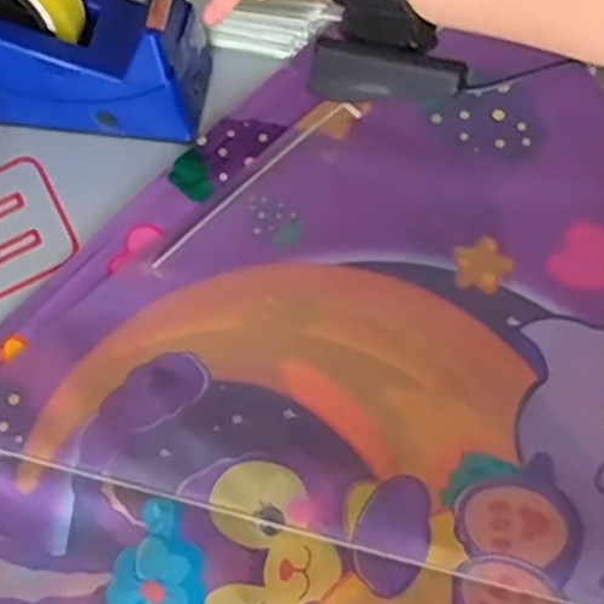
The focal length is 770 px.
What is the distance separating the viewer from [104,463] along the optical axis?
17.54 inches

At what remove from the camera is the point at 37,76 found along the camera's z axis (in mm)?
479

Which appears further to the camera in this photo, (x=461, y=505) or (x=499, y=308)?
(x=499, y=308)

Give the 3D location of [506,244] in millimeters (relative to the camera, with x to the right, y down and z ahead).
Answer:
(130, -37, 489)

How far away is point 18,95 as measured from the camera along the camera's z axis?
1.654ft

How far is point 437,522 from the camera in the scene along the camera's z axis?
426 mm

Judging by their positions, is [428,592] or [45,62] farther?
[45,62]

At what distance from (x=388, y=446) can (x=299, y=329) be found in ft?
0.294

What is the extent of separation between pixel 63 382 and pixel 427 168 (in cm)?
26.7

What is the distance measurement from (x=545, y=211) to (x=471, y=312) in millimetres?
85

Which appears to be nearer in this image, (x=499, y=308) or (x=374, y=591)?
(x=374, y=591)

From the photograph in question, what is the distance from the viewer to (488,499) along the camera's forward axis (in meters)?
0.430

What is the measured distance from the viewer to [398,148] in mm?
509

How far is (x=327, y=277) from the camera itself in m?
0.488

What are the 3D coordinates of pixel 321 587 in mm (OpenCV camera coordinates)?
(11, 154, 420)

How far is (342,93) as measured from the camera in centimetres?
36.2

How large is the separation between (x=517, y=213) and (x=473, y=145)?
0.057 m

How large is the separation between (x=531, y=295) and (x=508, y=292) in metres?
0.014

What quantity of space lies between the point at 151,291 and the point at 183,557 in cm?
16.3

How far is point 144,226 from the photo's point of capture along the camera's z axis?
0.505m

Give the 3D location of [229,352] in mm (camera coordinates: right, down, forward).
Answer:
(-44, 31, 474)
